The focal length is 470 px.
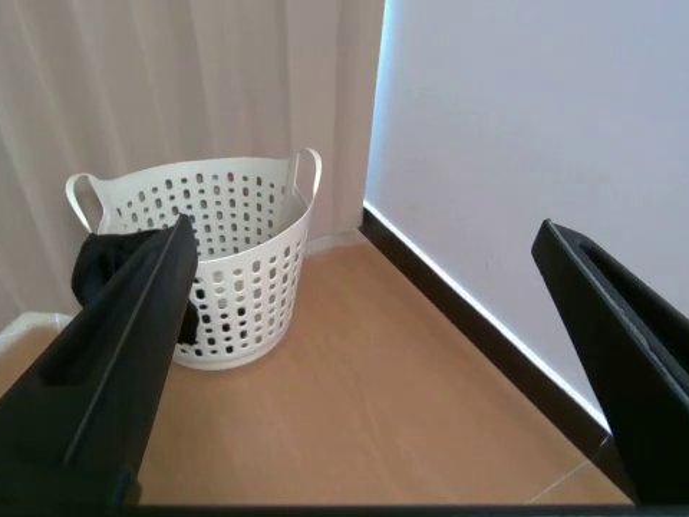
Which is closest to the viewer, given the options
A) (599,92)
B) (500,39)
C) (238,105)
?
(599,92)

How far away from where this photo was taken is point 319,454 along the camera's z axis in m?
0.847

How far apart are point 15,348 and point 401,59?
105.6 centimetres

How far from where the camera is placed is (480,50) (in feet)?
2.743

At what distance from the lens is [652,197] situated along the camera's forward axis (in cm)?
65.4

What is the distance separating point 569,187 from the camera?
762 mm

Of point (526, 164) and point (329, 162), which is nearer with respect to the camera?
point (526, 164)

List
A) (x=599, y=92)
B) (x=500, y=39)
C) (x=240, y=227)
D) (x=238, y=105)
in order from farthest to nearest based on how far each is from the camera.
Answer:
(x=240, y=227) → (x=238, y=105) → (x=500, y=39) → (x=599, y=92)

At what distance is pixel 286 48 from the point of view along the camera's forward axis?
0.943 meters

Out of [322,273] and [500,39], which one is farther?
[322,273]

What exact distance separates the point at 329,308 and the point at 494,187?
0.478 meters

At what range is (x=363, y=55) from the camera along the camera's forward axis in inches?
40.65

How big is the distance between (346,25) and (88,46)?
0.507 m

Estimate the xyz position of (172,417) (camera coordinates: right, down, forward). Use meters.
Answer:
(-0.331, 0.307, 0.887)

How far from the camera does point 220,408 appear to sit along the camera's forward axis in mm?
907

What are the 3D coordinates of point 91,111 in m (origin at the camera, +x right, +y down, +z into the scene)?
(-0.463, -0.269, 0.834)

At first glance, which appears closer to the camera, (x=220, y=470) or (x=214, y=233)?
(x=220, y=470)

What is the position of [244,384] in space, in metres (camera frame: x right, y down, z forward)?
(-0.205, 0.259, 0.954)

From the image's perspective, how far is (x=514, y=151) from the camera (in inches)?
32.91

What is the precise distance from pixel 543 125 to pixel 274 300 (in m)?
0.564

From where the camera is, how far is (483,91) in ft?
2.806

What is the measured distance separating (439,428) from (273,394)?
33.5 centimetres

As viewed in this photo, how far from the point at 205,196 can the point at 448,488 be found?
0.786 meters
